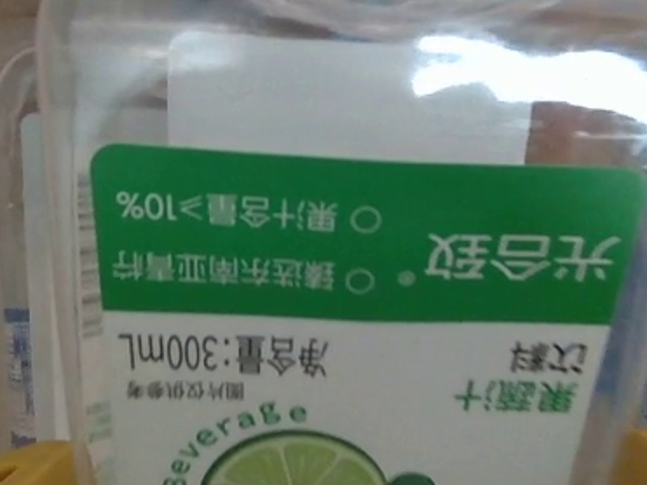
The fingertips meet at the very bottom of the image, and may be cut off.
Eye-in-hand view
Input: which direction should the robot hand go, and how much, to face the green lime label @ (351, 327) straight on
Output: 0mm right, then 31mm up.
